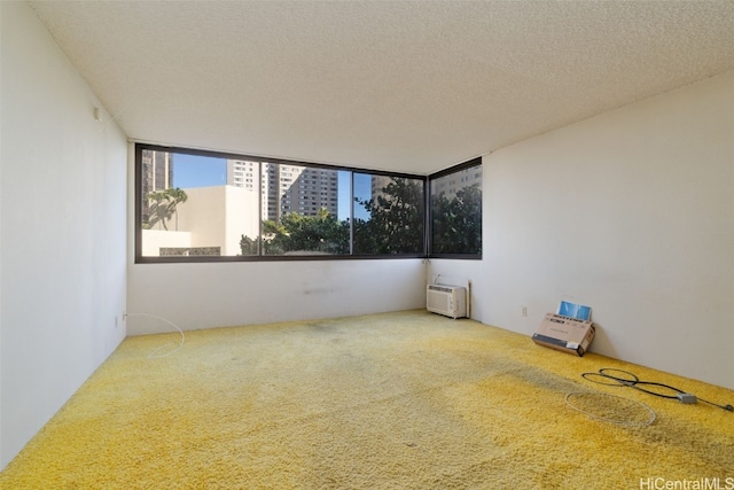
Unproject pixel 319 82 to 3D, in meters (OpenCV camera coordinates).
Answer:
(-0.38, -1.29, 2.67)

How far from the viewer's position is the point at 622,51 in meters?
2.24

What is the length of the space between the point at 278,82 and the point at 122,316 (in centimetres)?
313

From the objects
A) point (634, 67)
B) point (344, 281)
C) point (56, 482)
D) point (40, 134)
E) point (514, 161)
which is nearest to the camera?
point (56, 482)

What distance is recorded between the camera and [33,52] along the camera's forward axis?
186cm

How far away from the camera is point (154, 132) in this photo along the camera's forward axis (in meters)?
3.78

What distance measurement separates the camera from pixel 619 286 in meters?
3.16

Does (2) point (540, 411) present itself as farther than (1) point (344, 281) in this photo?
No

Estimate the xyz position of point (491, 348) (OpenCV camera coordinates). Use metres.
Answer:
(1.31, 1.09, 3.55)

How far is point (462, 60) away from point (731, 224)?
2.30 m

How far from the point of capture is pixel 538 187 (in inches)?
155

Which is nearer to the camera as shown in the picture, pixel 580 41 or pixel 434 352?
pixel 580 41

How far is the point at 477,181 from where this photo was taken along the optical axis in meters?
4.98

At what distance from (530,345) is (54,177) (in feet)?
14.0

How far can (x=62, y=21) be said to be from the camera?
1941 millimetres

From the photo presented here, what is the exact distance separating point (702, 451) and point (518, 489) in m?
1.09

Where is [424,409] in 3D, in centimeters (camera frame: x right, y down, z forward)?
(37, 106, 218)

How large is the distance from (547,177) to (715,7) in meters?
2.07

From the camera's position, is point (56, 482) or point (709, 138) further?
point (709, 138)

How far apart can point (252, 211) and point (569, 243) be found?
3.97 metres

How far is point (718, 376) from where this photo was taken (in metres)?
2.52

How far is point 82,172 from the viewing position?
2527mm

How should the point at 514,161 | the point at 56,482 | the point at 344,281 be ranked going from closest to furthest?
the point at 56,482 < the point at 514,161 < the point at 344,281
